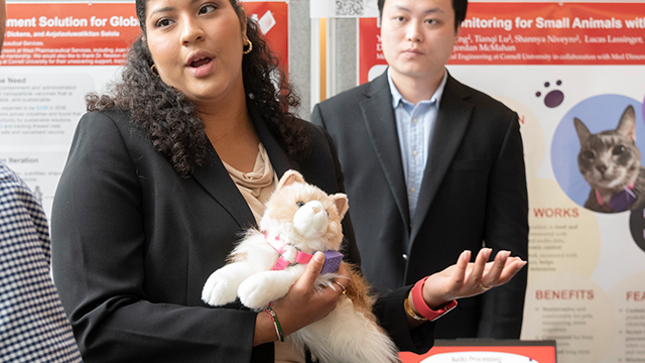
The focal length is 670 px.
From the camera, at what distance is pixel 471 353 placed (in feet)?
7.74

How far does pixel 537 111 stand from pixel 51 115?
215 centimetres

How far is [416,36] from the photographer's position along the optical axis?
8.39ft

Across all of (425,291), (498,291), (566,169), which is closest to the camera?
(425,291)

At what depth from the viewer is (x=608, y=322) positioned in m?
3.15

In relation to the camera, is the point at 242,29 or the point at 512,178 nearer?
the point at 242,29

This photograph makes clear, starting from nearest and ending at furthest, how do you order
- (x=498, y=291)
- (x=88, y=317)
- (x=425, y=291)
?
1. (x=88, y=317)
2. (x=425, y=291)
3. (x=498, y=291)

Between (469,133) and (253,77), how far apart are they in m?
1.24

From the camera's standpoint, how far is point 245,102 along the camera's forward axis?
1605mm

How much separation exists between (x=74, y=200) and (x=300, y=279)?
457mm

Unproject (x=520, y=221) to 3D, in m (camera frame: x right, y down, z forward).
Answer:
(0.73, 0.15, 2.58)

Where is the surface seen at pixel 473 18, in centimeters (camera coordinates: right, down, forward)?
(66, -72, 305)

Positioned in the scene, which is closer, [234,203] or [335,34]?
[234,203]

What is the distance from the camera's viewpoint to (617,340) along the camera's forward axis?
124 inches

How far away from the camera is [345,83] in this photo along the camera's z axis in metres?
3.00

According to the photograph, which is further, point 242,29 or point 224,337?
point 242,29

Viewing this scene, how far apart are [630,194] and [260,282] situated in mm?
2473

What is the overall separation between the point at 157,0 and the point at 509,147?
166 centimetres

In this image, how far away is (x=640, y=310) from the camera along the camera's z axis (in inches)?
125

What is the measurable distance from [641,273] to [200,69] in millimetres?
2525

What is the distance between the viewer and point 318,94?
9.81ft

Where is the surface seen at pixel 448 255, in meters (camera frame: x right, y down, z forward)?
(0.46, 0.27, 2.55)

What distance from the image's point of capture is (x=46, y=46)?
2.83 meters
